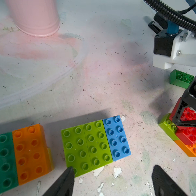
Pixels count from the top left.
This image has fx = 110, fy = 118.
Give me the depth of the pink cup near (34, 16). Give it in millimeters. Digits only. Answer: 238
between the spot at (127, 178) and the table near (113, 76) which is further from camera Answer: table near (113, 76)
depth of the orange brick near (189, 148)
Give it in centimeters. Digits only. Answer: 19.9
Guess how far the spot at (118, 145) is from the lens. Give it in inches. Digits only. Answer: 6.6
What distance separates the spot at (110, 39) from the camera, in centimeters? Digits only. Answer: 30.5
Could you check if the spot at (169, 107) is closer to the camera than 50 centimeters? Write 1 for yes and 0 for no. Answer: 1
